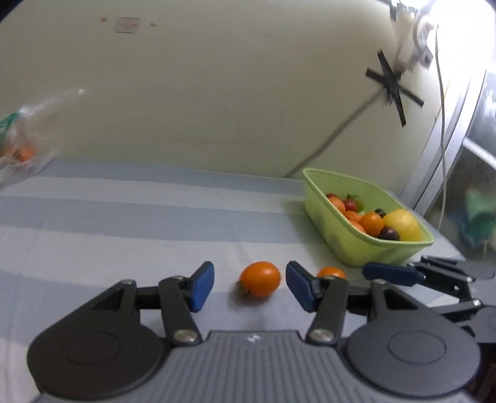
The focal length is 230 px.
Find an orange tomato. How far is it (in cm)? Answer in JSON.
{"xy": [260, 277], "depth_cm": 17.5}
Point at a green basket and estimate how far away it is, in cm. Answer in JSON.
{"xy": [353, 248], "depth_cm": 23.1}
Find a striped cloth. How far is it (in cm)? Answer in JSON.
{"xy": [80, 228], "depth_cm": 18.6}
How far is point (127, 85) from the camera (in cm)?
26.0
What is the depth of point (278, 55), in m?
0.30
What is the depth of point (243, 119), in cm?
35.5
